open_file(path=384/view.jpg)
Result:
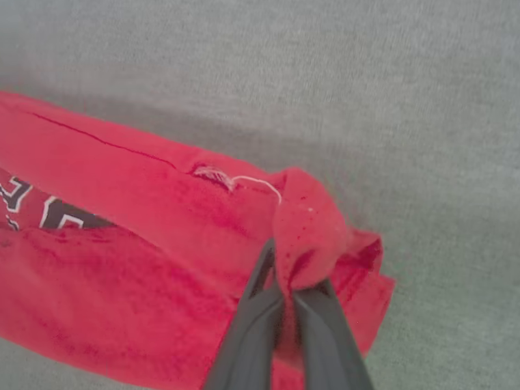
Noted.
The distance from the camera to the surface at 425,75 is 186 millimeters.
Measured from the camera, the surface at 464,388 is 159 millimeters away.
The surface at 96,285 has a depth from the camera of 205 millimeters.
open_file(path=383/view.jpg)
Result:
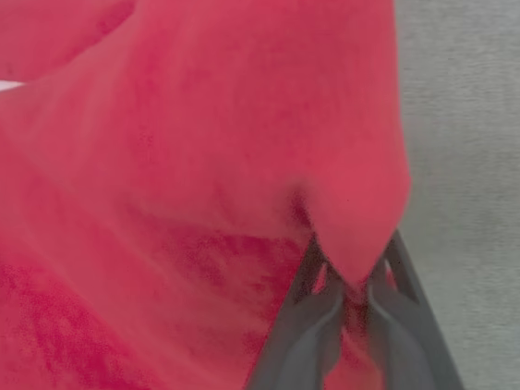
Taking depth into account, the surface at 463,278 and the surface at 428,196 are 40 millimeters apart.
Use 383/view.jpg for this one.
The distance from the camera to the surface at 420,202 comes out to 203 millimeters.
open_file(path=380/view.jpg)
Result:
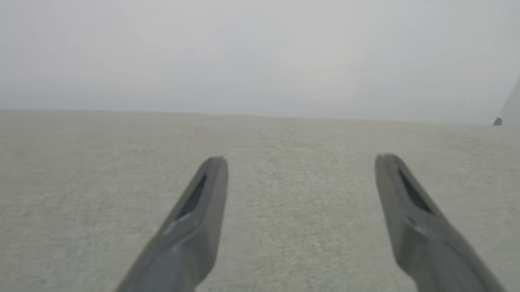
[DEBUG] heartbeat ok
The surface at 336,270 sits 224 millimeters from the camera.
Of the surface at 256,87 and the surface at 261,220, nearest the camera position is the surface at 261,220.
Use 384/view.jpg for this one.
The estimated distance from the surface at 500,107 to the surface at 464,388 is 146 millimeters.
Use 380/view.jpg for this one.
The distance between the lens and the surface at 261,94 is 541 millimeters.
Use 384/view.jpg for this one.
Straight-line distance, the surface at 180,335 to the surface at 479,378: 154 millimeters.
